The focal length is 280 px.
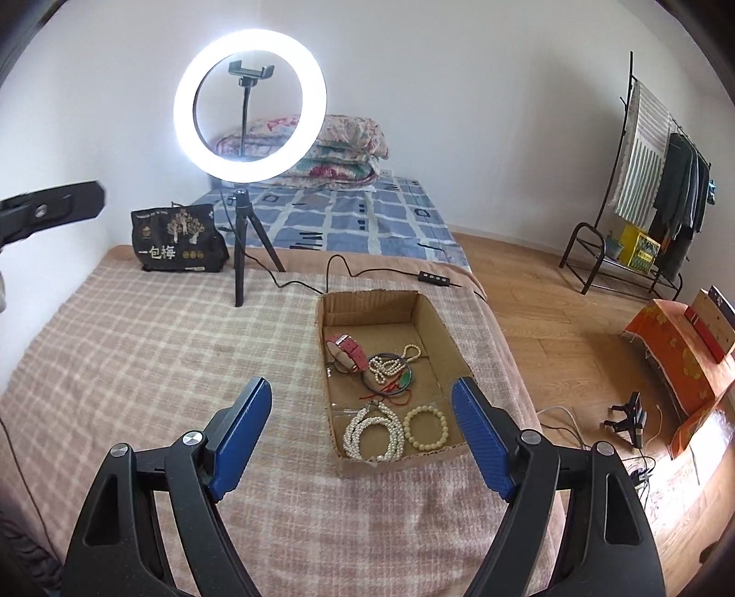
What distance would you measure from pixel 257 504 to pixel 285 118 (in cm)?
125.1

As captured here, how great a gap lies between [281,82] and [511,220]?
1.659 metres

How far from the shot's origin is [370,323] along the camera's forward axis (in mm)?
461

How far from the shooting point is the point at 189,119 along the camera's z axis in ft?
1.046

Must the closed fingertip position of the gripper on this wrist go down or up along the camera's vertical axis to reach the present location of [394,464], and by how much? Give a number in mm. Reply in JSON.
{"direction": "down", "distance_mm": 121}

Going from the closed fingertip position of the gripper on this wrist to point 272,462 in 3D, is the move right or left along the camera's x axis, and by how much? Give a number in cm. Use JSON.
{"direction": "left", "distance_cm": 10.1}

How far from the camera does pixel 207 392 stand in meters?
0.325

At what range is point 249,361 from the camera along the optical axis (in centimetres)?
37.7

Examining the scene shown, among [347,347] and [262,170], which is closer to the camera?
[347,347]

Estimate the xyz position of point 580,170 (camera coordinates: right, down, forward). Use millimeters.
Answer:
(1505, -924, 1338)

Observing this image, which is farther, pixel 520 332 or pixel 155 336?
pixel 520 332

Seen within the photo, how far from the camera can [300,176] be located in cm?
109.3

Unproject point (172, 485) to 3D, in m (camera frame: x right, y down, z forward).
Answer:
(-0.049, 0.047, 0.050)

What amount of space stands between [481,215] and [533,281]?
1.868 feet

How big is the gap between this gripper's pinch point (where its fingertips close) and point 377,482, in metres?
0.208

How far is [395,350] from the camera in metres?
0.422

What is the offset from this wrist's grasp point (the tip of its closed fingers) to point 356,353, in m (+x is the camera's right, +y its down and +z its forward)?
(-0.007, 0.022, 0.215)

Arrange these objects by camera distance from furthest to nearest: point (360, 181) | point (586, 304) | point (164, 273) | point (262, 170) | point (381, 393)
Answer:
point (586, 304), point (360, 181), point (164, 273), point (262, 170), point (381, 393)

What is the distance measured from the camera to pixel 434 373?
0.390m

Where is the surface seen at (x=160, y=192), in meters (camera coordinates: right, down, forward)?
(-0.697, -0.389, 0.739)

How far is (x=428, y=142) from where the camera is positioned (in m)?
1.399

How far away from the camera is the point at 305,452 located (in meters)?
0.286

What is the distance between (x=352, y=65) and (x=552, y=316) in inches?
65.30

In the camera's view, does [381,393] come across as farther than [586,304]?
No

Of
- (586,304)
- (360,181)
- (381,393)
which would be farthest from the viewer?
(586,304)

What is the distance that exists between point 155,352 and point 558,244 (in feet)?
7.581

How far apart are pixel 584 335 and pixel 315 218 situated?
1.280 metres
